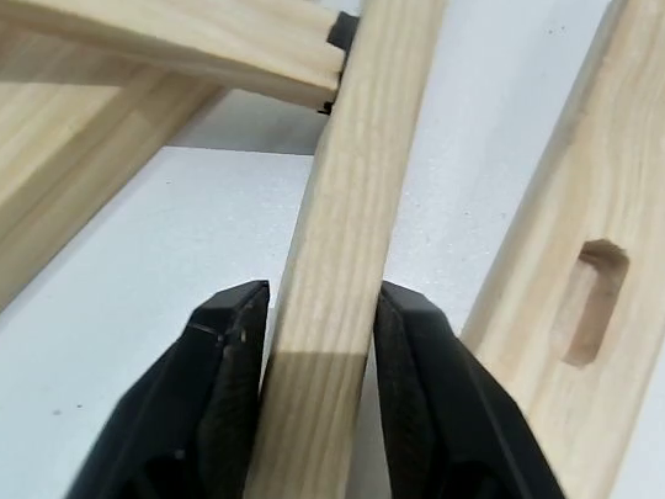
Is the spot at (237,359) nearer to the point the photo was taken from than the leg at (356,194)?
Yes
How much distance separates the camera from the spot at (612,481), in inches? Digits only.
3.2
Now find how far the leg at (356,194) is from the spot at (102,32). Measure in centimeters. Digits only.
7.5
